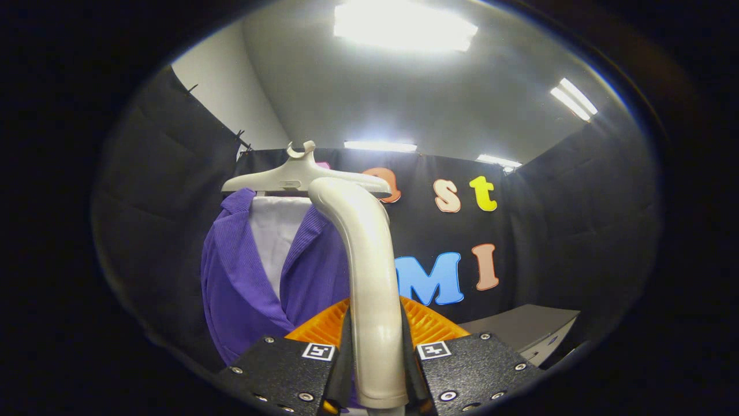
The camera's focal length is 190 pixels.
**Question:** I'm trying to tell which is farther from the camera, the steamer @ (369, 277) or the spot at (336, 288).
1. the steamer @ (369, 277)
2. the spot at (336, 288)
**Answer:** 2. the spot at (336, 288)

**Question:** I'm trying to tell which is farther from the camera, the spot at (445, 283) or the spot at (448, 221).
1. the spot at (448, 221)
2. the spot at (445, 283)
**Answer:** 1. the spot at (448, 221)

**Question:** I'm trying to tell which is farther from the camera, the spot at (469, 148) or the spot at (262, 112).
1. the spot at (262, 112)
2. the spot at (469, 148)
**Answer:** 2. the spot at (469, 148)

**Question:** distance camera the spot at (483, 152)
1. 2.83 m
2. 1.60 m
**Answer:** 1. 2.83 m

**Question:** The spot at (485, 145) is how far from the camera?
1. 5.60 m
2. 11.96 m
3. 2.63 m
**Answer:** 3. 2.63 m

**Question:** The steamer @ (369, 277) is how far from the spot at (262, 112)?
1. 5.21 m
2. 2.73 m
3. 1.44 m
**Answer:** 2. 2.73 m

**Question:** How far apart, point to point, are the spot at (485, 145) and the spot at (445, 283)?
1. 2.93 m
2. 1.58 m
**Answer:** 1. 2.93 m

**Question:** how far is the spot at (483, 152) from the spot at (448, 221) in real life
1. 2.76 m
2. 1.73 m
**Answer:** 1. 2.76 m

